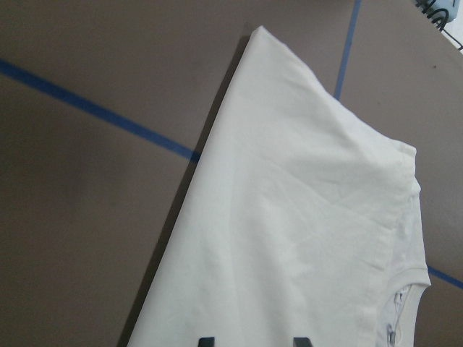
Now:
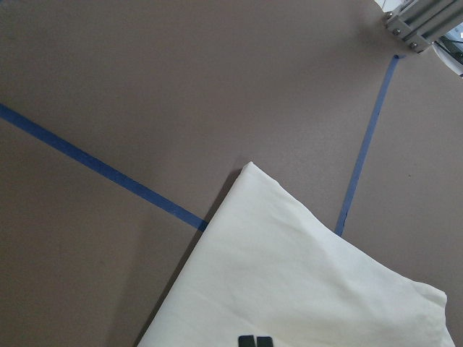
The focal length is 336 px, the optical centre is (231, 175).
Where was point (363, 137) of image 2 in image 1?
[338, 69]
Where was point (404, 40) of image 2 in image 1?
out of view
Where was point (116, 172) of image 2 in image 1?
[109, 112]
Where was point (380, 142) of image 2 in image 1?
[352, 73]
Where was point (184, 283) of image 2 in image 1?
[193, 220]
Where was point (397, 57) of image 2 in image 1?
out of view
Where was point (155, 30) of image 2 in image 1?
out of view
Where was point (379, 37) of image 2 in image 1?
out of view
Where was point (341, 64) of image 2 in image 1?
out of view
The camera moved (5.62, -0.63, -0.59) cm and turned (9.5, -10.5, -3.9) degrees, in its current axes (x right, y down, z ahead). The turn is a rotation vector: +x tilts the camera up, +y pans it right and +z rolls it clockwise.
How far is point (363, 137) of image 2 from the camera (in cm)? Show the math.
Same point in image 1: (338, 69)
Lens distortion: small
Without the rotation = (338, 69) rotated by (-9.5, 10.5, 3.9) degrees = (411, 132)
Disparity in x = 411 - 363 = 48 px
Pixels from centre = 411 - 231 = 180 px
Depth = (focal length * move right - pixels from centre * move ahead) / disparity = (336 * 5.62 - 180 * (-0.59)) / 48 = (1888.32 - (-106.2)) / 48 = 1994.52 / 48 = 41.6 cm
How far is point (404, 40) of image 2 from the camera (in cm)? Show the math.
Same point in image 1: out of view, so can't triangulate
Depth by eye: about 47.9 cm
